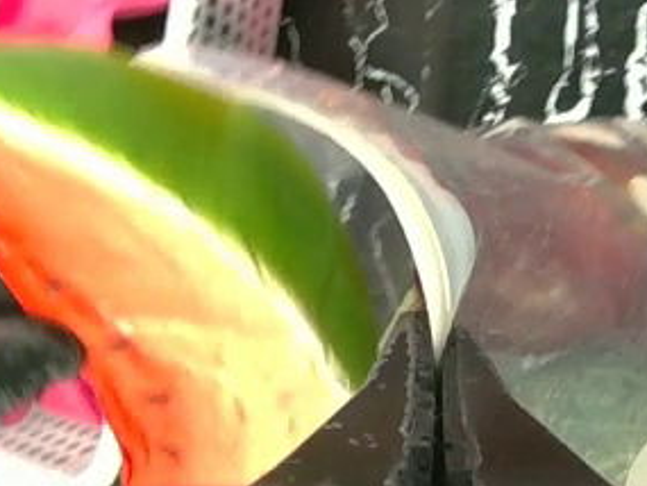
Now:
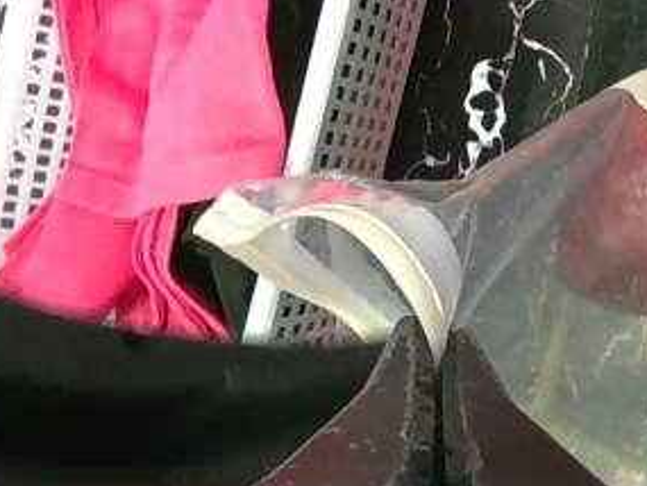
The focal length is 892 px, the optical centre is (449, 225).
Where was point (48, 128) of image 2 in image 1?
out of view
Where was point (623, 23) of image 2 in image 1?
[455, 43]
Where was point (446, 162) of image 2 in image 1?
hidden
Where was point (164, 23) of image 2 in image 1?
hidden
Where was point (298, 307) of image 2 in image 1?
hidden
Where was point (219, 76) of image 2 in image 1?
hidden
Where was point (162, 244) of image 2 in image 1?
hidden
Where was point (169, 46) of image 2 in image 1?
hidden
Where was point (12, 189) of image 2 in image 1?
out of view
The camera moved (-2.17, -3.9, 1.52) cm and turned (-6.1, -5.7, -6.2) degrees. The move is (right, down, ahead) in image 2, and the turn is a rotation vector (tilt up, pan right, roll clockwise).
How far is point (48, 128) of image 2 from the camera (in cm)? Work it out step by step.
In image 1: out of view, so can't triangulate
Depth by eye ≈ 54.5 cm
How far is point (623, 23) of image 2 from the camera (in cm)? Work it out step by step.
In image 1: (455, 43)
Lens distortion: small
Without the rotation = (455, 43) rotated by (6.1, 5.7, 6.2) degrees = (571, -53)
Parallax in y = -53 − 23 = -76 px
Pixels from centre = -53 − 225 = -278 px
Depth = (focal length × move down − pixels from centre × move ahead) ÷ parallax = (892 × (-3.9) − (-278) × 1.52) ÷ (-76) = (-3478.8 − (-422.56)) ÷ (-76) = -3056.24 ÷ (-76) = 40.2 cm
